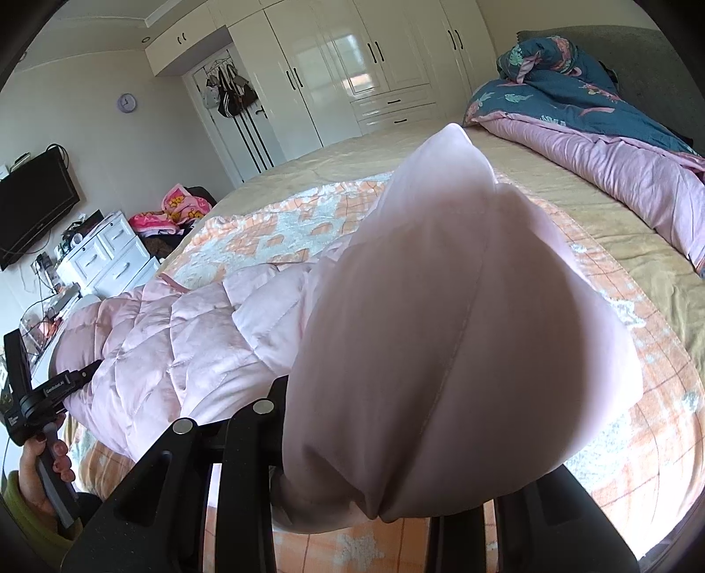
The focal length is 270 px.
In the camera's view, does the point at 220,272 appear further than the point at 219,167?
No

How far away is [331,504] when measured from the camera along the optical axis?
2.36 inches

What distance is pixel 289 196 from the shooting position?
2.861ft

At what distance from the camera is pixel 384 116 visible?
7.129ft

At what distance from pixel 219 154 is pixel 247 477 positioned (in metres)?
3.762

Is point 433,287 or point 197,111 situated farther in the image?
point 197,111

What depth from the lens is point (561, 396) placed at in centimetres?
4.5

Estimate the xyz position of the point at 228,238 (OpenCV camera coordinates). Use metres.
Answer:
(-0.368, -0.153, 0.744)

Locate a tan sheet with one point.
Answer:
[595, 207]

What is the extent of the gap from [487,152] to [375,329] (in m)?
0.833

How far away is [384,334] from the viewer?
0.069m

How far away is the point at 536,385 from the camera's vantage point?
0.160 feet

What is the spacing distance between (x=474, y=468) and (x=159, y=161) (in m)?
2.939

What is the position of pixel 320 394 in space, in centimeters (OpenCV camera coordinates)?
(-0.8, 2.9, 7.1)

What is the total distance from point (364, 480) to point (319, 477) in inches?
0.49

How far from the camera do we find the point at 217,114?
2535 mm

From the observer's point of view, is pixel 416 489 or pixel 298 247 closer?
pixel 416 489

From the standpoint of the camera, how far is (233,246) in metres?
0.676
